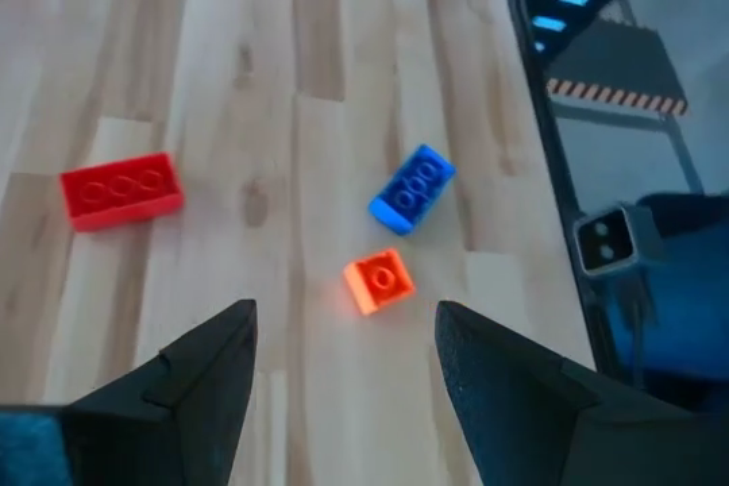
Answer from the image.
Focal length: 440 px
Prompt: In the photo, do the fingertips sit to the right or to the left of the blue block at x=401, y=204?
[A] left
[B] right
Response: A

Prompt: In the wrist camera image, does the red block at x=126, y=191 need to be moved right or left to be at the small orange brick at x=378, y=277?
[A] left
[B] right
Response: B

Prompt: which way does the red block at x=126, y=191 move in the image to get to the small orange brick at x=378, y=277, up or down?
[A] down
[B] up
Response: A

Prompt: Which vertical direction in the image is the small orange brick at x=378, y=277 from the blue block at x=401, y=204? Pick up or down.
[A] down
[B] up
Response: A

